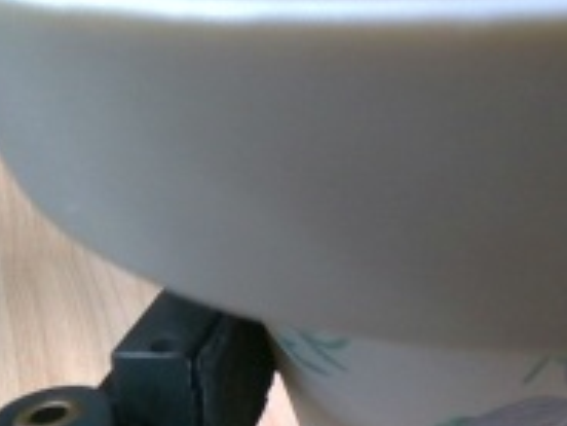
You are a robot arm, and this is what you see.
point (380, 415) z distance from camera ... 69 mm
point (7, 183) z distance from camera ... 392 mm
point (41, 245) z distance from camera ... 343 mm
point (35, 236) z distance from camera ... 350 mm
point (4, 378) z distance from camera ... 276 mm
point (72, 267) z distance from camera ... 325 mm
